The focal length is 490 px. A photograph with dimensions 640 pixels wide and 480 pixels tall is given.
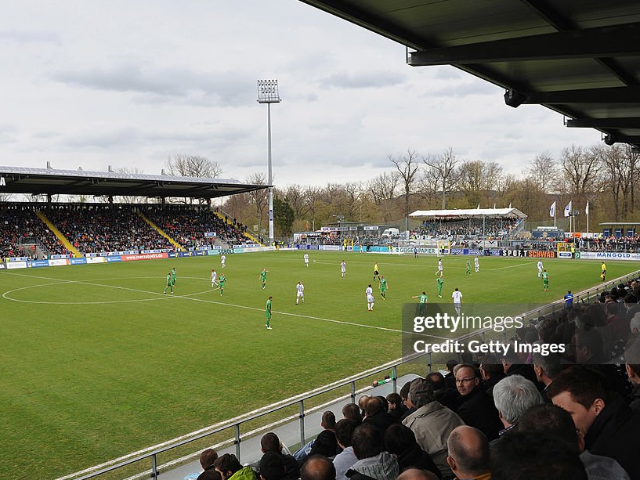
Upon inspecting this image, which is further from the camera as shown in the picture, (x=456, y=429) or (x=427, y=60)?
(x=427, y=60)

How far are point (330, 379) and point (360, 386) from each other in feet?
4.53

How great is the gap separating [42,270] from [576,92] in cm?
4702

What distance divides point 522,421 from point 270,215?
73.5 metres

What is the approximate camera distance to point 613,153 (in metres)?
79.2

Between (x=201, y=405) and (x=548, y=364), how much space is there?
871 cm

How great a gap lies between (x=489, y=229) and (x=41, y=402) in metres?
71.6

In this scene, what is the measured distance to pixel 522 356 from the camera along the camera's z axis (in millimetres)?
6784

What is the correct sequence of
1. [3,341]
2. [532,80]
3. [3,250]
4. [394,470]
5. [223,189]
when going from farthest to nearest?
[223,189] → [3,250] → [3,341] → [532,80] → [394,470]

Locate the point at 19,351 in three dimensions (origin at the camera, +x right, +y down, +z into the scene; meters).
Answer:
(-10.27, 3.81, 16.69)

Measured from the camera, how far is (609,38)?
707cm

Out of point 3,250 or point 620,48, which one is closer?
point 620,48

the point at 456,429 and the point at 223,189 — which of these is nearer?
the point at 456,429

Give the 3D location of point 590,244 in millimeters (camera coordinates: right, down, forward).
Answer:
(31391, 568, 56430)

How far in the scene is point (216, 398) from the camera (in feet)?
39.4

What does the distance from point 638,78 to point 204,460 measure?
10.7m

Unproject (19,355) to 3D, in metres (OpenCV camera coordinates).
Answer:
(-9.94, 3.82, 16.19)

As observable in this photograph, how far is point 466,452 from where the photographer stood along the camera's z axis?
115 inches

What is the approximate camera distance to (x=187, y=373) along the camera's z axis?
1399 centimetres

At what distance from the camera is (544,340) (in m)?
6.96

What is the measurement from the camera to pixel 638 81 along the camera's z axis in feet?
33.3

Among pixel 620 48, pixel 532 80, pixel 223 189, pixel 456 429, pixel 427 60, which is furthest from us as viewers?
pixel 223 189

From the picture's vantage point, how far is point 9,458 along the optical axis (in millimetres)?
9165
